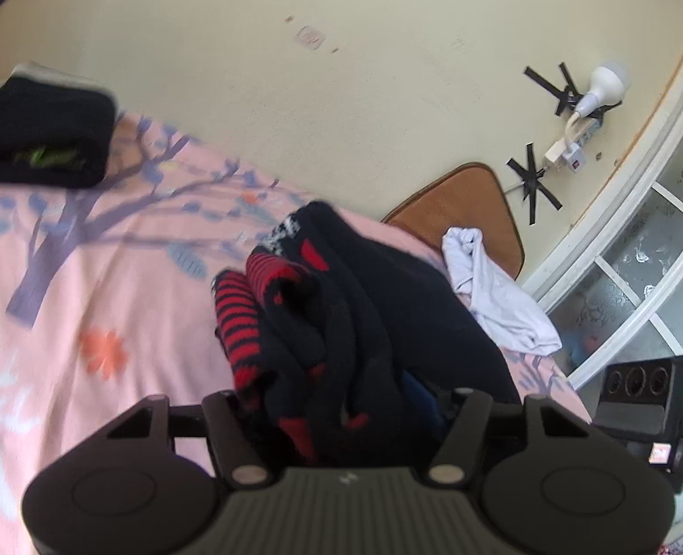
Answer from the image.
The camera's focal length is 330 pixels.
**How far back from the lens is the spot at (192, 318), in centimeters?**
It's 19.9 centimeters away.

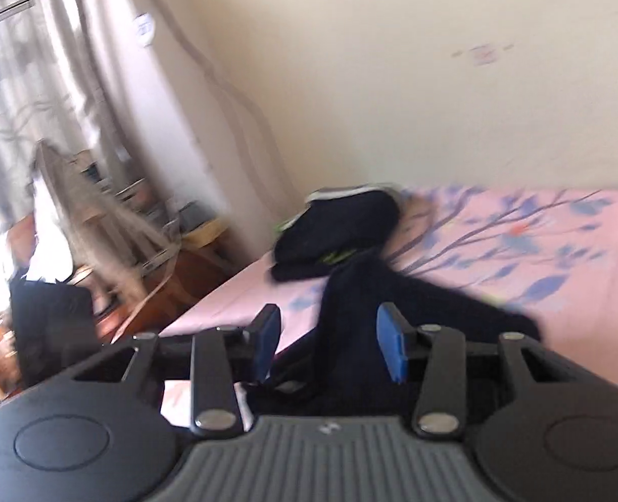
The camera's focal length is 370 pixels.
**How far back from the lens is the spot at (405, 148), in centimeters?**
It's 60.1 centimeters away.

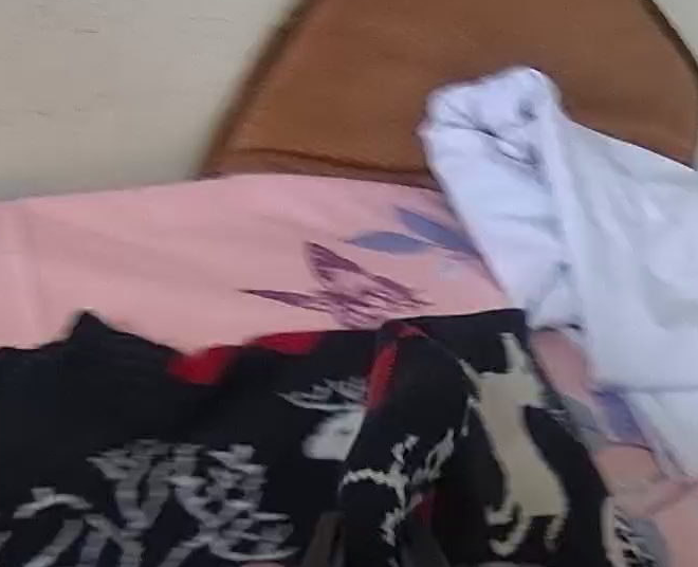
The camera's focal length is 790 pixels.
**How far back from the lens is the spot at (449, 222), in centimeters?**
It's 41.3 centimeters away.

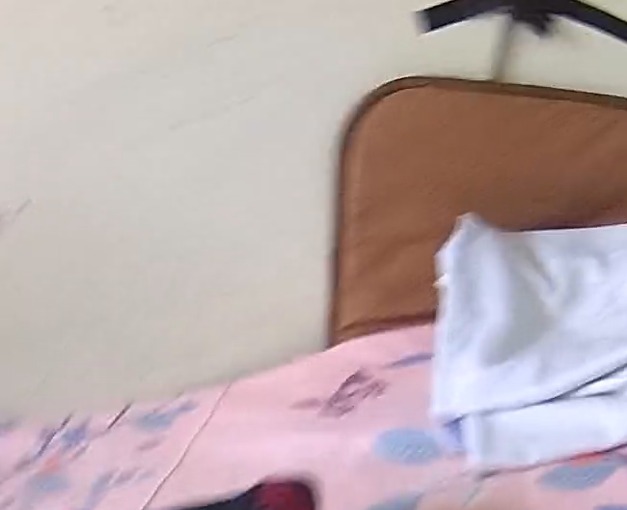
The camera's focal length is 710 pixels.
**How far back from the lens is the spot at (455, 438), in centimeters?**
It's 37.8 centimeters away.

